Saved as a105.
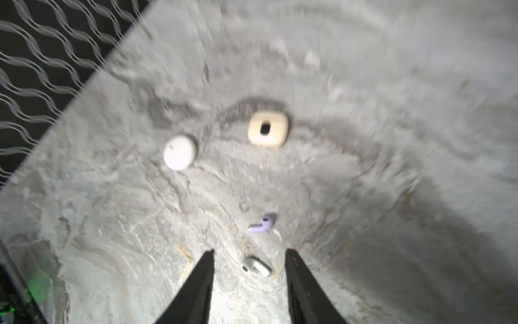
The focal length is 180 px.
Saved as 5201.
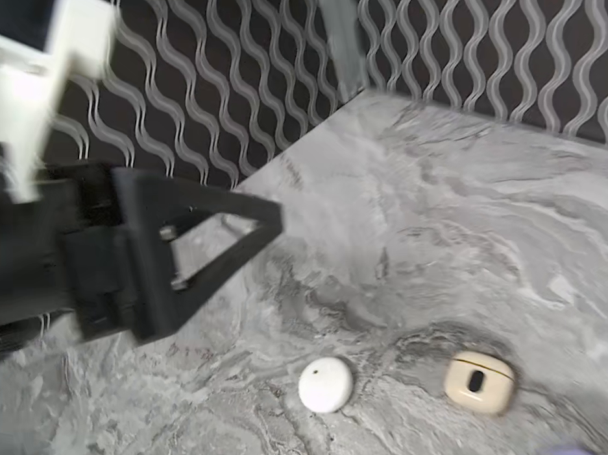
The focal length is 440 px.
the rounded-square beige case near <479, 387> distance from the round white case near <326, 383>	13 centimetres
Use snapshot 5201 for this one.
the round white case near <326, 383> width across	5 centimetres
